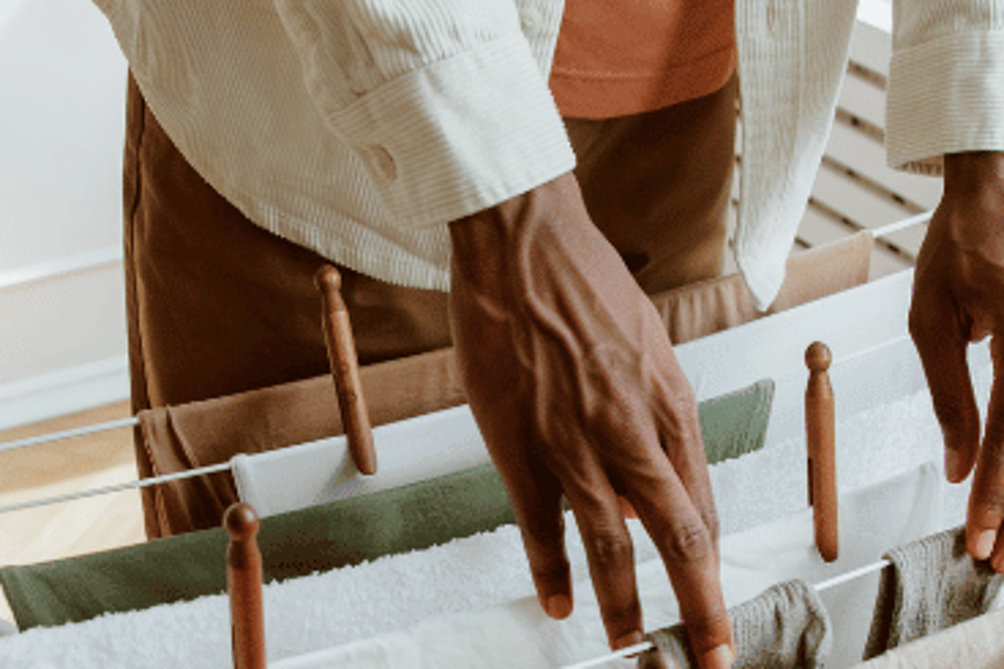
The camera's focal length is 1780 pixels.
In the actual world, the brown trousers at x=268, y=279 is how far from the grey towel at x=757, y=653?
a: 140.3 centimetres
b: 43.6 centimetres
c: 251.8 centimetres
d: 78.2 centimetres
b: 43.6 centimetres
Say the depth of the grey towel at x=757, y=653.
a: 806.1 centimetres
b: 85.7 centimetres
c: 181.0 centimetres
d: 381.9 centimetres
b: 85.7 centimetres
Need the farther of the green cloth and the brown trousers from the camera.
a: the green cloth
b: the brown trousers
b: the brown trousers
